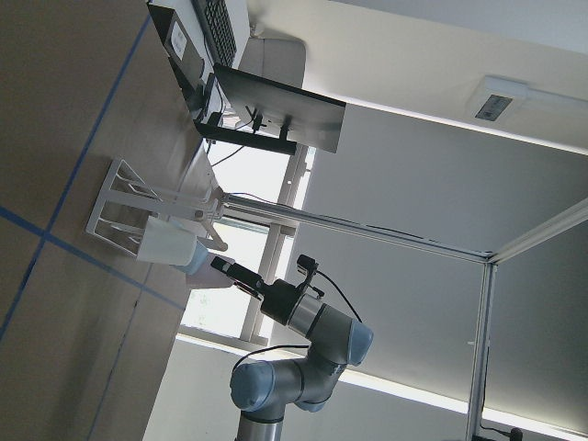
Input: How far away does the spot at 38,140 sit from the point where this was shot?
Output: 521 millimeters.
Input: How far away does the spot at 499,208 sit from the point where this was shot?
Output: 2778 millimeters.
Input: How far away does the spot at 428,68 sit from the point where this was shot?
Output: 2464 millimeters.
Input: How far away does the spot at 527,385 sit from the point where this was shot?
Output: 2462 millimeters.
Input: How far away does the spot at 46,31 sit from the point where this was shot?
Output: 492 millimeters.
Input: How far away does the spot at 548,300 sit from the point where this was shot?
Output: 2581 millimeters.
